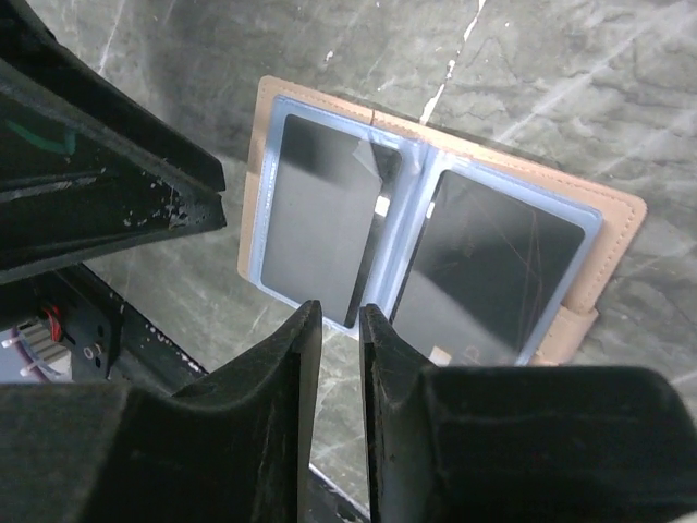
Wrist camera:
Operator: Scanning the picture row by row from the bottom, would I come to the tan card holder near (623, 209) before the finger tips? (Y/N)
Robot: N
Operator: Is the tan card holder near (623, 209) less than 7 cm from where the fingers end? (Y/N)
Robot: N
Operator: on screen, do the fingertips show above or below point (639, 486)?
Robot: above
